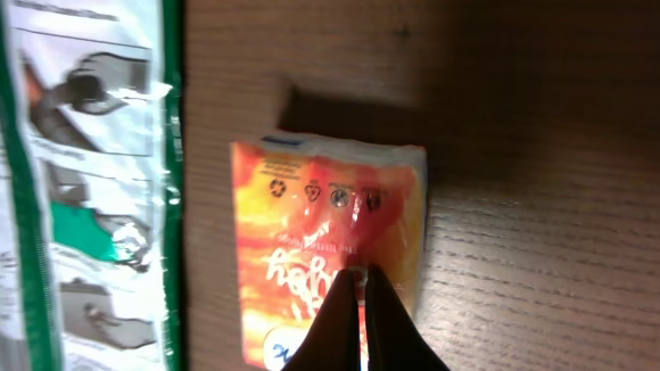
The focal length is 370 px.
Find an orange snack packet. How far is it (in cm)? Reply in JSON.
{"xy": [330, 192], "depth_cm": 9.5}
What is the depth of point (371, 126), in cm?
11.3
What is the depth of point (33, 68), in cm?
13.1
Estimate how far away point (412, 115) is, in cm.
10.9
